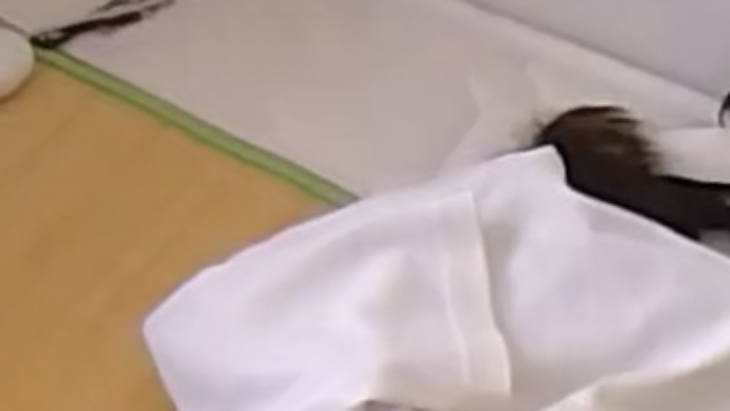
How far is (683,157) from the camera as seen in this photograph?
84.0cm

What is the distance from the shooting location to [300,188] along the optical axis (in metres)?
0.881

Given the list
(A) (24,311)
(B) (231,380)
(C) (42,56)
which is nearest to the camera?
(B) (231,380)

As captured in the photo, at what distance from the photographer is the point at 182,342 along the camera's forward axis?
27.41 inches

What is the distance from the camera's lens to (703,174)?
840 mm

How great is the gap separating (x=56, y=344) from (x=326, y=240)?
17.4 centimetres

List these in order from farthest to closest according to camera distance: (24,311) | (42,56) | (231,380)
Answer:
(42,56)
(24,311)
(231,380)

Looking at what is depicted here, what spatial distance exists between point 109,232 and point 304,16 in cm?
25.6

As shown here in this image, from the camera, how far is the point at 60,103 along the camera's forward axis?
91.2 centimetres

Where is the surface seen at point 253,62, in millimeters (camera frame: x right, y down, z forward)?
(-78, -100, 987)

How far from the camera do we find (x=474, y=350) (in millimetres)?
638

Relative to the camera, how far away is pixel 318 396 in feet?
1.998

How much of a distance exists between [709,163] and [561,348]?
0.227 m

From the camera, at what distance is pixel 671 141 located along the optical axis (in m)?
0.845

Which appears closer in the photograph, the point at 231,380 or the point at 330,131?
the point at 231,380

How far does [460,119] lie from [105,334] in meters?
0.308

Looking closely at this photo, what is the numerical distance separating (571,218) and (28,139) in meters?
0.365

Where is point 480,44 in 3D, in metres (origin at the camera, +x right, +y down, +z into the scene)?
(0.079, -0.111, 1.002)

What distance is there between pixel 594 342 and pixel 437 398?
3.55 inches

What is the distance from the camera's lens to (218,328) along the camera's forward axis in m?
0.688

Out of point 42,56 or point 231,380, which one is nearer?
point 231,380

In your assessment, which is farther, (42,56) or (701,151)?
(42,56)

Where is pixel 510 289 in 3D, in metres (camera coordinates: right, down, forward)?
(0.068, 0.040, 0.678)
